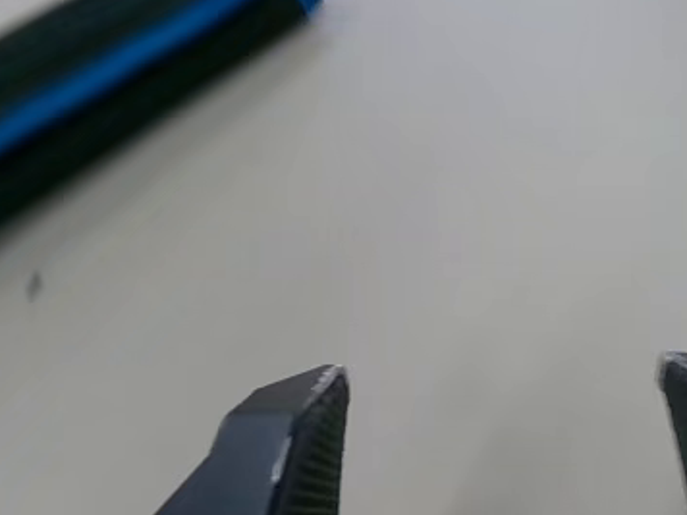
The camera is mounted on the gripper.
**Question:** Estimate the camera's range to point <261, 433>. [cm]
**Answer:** Looks like 7.2 cm.

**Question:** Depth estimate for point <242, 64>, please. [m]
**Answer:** 0.267 m from the camera.

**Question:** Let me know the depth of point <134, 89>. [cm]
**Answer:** It's about 23.8 cm away.

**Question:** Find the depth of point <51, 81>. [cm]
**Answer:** I'd say 23.2 cm.

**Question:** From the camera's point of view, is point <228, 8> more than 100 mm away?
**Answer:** Yes

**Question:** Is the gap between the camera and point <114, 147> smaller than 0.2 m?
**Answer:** No

